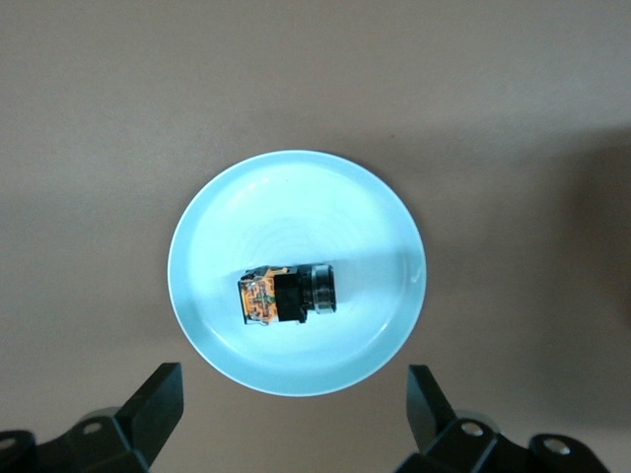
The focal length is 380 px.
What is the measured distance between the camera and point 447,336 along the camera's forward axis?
30.9 cm

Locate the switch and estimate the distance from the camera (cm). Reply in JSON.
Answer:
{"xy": [289, 295], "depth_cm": 26.3}

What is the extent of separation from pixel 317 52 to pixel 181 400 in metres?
0.229

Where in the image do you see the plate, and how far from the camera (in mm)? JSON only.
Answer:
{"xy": [297, 197], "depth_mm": 277}

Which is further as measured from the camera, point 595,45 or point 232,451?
point 232,451

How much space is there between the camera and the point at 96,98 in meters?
0.265

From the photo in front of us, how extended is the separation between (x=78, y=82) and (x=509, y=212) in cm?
32.4

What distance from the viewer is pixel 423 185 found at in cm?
28.2

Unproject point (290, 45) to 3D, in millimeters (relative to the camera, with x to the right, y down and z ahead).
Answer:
(-19, -133, 260)

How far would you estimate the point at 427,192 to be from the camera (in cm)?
28.4

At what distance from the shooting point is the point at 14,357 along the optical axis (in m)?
0.306

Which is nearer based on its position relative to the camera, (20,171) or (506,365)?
(20,171)

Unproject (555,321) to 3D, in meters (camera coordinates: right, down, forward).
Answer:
(0.192, 0.066, 0.307)

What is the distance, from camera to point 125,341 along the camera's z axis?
305mm

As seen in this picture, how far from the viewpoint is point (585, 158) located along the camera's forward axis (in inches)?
11.01

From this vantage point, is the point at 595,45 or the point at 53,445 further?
the point at 595,45

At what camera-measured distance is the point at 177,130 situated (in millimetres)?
271

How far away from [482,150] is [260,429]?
28.6 cm

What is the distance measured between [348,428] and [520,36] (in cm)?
32.8
